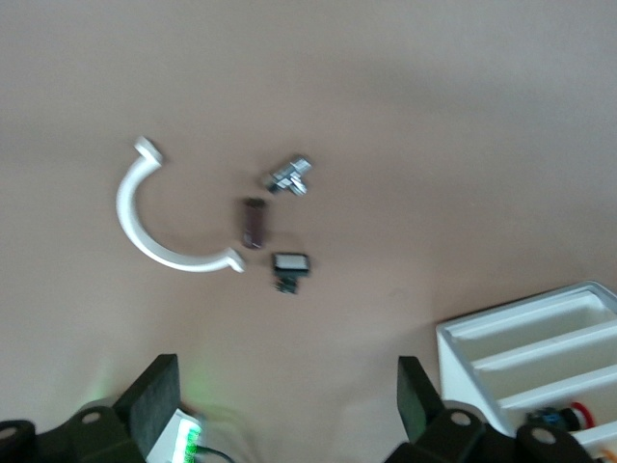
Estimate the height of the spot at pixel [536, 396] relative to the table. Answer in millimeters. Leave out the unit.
161
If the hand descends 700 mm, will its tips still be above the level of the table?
Nope.
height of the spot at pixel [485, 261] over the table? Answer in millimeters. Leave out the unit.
0
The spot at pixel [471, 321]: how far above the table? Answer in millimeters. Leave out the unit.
20
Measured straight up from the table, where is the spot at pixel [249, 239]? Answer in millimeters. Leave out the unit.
23
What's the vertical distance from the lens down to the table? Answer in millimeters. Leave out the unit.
442
